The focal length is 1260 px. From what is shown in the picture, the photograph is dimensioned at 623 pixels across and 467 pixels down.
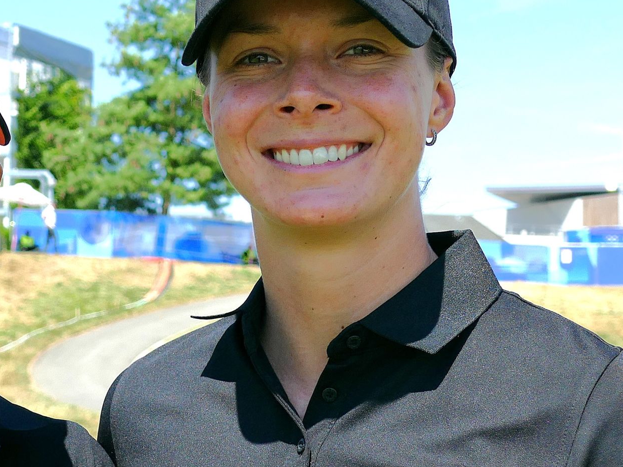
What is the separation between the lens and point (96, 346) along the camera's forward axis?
3080cm

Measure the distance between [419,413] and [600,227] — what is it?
5653cm

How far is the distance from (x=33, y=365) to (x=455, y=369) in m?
26.8

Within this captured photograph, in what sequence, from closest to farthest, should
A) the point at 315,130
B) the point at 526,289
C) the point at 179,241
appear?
the point at 315,130 < the point at 526,289 < the point at 179,241

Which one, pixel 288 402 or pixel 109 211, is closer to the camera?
pixel 288 402

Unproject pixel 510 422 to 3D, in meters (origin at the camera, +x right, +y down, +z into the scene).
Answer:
(0.39, 0.38, 2.55)

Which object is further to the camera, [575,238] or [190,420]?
[575,238]

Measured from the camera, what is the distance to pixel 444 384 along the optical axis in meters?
2.67

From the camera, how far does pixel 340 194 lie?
2.78m

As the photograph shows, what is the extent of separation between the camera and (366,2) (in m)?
2.62

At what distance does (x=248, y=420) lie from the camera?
287 cm

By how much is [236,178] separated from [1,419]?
2.52 ft

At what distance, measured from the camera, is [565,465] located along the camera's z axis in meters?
2.47

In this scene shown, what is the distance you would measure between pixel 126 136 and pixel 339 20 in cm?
5166

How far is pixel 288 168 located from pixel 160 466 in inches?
30.0

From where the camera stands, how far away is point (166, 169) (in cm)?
5317

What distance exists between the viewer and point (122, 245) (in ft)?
152

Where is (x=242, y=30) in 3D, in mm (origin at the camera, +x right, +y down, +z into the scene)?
(-154, -445, 2809)

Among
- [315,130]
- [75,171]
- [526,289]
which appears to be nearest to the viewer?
[315,130]

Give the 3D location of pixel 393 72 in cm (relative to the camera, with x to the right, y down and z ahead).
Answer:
(17, -35, 281)

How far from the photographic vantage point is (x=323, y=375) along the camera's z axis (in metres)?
2.76

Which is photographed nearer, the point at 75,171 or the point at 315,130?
the point at 315,130

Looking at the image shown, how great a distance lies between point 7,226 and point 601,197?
37.9 m
